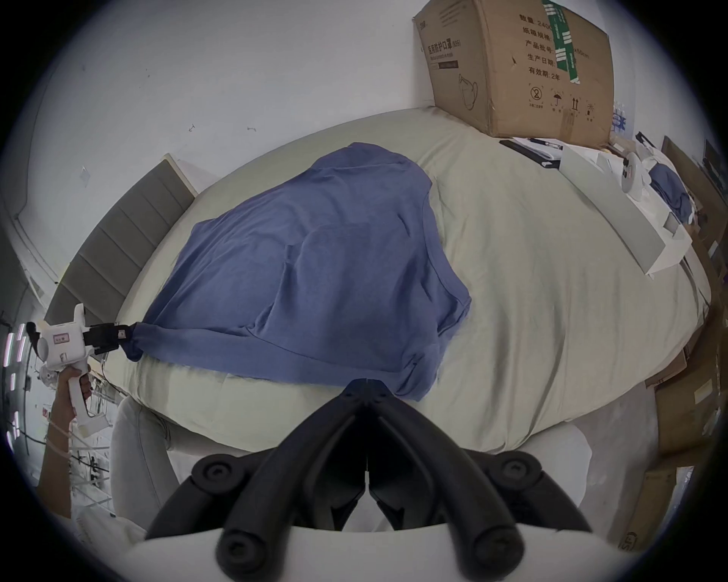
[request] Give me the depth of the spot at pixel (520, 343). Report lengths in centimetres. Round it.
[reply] Approximately 15 cm.
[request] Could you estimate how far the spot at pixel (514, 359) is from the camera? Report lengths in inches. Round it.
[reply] Approximately 6 in.
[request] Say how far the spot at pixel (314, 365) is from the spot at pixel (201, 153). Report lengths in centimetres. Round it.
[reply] Approximately 144 cm.
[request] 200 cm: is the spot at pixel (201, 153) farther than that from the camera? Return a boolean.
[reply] False
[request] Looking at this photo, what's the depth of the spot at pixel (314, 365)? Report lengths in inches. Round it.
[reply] Approximately 8 in.
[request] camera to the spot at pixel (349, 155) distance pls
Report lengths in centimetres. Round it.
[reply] Approximately 40 cm.
